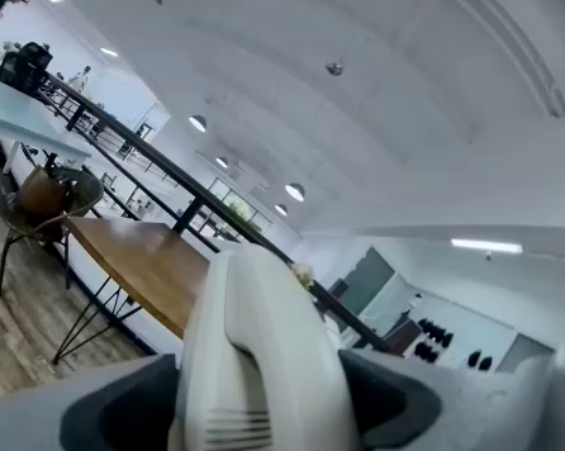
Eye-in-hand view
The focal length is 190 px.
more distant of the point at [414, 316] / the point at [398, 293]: The point at [398, 293]
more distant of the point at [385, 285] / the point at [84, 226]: The point at [385, 285]
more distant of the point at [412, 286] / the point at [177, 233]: The point at [412, 286]
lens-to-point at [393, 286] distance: 4.81 m
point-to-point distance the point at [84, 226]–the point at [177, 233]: 0.75 m
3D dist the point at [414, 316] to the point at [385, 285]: 1.10 m
